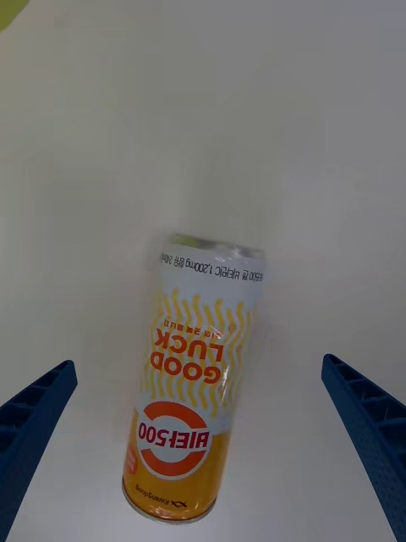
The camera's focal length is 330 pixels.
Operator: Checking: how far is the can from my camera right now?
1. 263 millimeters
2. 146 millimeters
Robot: 2
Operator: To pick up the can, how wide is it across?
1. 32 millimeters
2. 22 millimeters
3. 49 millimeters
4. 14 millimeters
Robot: 3
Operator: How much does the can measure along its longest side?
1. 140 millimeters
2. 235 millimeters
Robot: 1
